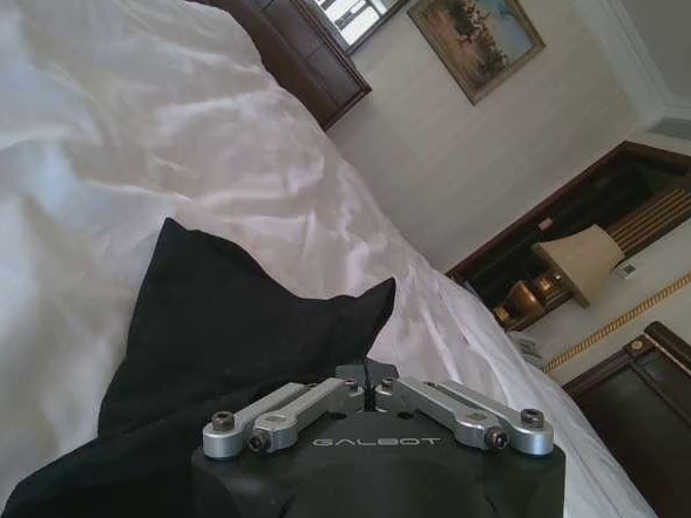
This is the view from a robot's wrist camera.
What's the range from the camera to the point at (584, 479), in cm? 84.2 centimetres or so.
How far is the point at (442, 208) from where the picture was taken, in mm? Maybe 3670 millimetres.
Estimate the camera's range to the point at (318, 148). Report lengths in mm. Close to 1147 millimetres.
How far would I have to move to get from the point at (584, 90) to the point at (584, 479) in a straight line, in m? It's about 3.269 metres.
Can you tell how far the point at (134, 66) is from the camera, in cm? Roughly 49.4 centimetres.
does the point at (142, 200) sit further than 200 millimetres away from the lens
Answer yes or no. yes
